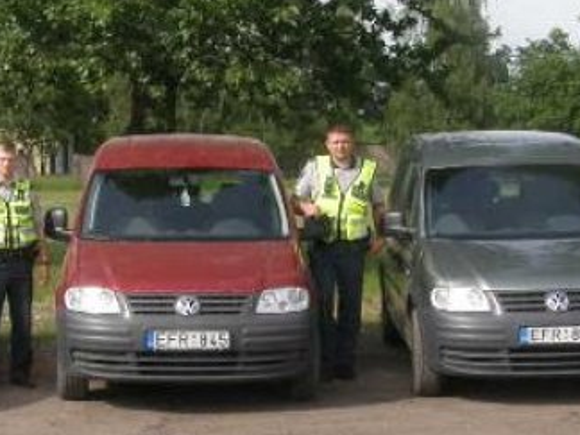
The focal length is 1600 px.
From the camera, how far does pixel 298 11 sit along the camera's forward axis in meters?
19.7

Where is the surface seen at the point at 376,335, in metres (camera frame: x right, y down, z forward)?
(0.80, 1.09, 15.09)

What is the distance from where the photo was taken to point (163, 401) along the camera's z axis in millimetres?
11324

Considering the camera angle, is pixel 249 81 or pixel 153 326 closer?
pixel 153 326

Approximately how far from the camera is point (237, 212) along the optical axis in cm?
1181

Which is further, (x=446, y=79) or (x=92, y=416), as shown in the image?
(x=446, y=79)

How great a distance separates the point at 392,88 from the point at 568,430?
13.4 meters

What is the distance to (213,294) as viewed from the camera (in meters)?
10.6

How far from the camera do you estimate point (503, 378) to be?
11779mm

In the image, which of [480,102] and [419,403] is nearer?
[419,403]

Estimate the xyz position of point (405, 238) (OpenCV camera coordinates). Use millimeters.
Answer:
(864, 157, 12184)

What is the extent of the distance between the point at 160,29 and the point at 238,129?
1542cm

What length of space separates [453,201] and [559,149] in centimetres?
104

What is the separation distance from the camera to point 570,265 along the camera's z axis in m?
11.3

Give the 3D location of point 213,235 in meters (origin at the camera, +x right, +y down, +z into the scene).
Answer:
(-0.55, 0.13, 11.61)

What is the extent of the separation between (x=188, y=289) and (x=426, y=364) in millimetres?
1825

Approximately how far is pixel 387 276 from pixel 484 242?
1.83 meters

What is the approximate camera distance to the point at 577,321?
10.9 m

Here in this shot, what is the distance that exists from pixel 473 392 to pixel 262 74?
9.40 m

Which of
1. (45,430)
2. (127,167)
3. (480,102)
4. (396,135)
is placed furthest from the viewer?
(480,102)

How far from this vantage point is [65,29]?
67.1ft

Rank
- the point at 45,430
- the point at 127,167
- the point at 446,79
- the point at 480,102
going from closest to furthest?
the point at 45,430
the point at 127,167
the point at 446,79
the point at 480,102

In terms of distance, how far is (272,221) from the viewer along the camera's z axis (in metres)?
11.8
